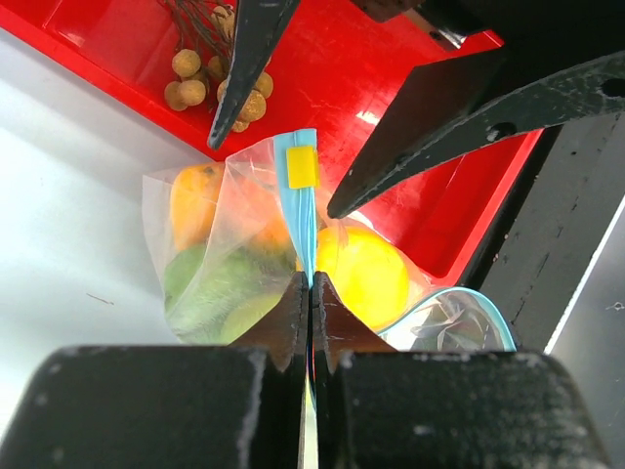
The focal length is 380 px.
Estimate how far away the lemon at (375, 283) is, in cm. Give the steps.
Physical span ≈ 6.8 cm
Edges: (332, 228), (400, 315)
Apparent span = √((400 - 332)² + (315 - 228)²) = 110 px
Distance = focal length × physical span / apparent span = 380 × 6.8 / 110 = 23.5 cm
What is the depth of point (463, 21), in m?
0.147
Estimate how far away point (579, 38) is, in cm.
9.4
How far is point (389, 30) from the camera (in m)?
0.386
